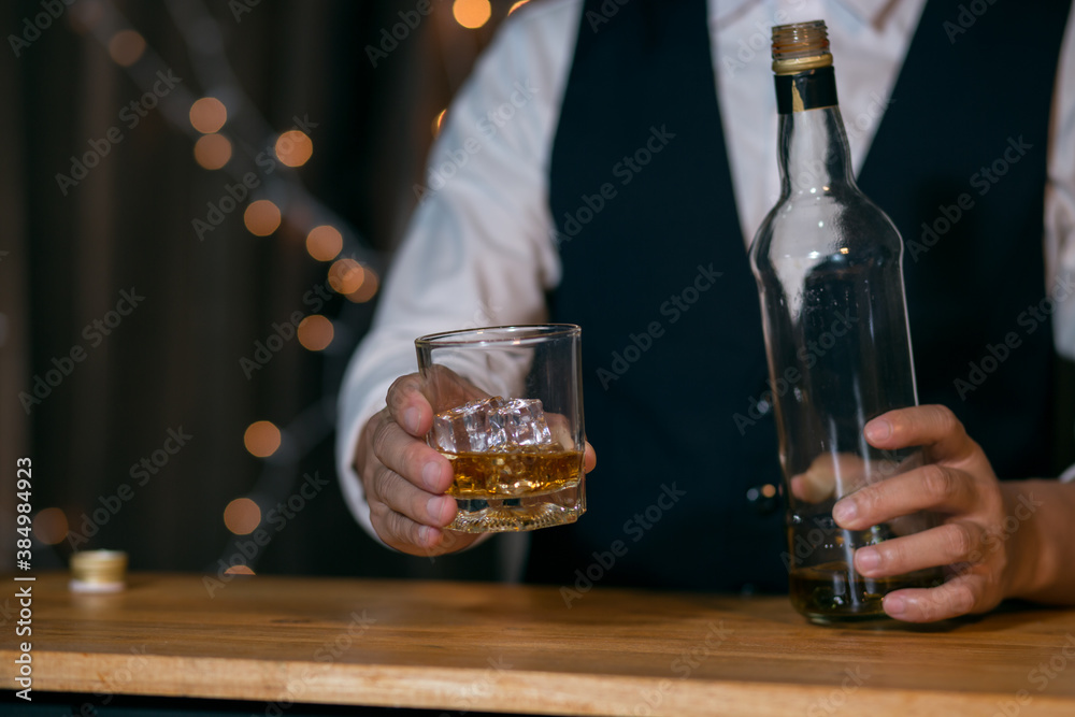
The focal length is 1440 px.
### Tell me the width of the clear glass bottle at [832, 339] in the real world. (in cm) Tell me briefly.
The breadth of the clear glass bottle at [832, 339] is about 6.9 centimeters.

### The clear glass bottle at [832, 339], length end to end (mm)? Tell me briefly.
The maximum extent of the clear glass bottle at [832, 339] is roughly 295 millimeters.

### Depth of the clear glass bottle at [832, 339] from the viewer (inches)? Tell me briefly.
In camera coordinates, the clear glass bottle at [832, 339] has a depth of 28.1 inches.

